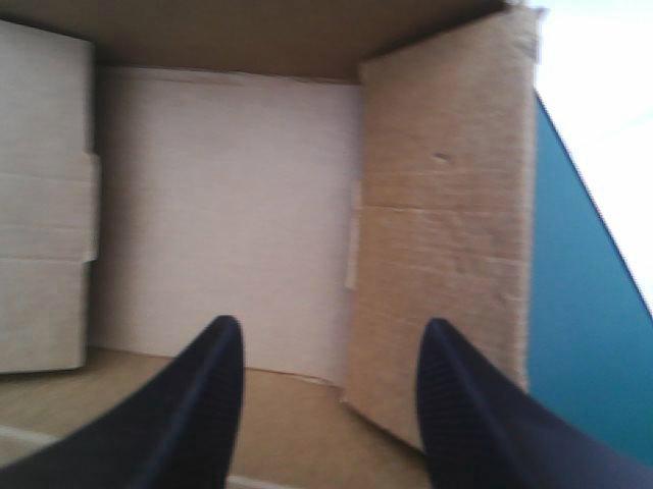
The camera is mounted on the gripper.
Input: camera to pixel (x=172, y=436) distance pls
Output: 7.1 cm
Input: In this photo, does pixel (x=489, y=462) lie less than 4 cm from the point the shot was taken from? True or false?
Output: false
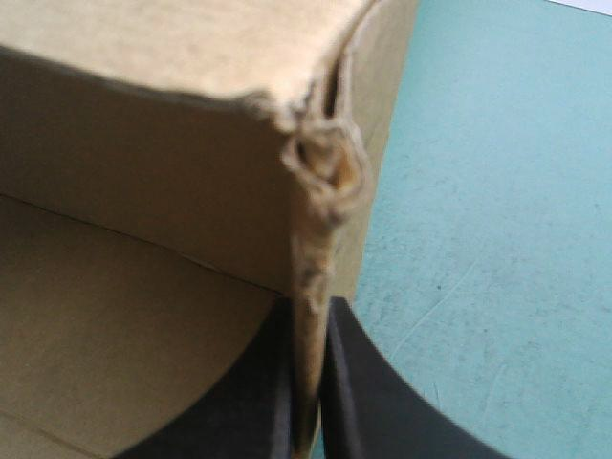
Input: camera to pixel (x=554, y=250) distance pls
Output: 27.7 cm
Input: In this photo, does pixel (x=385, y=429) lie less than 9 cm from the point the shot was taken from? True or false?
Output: true
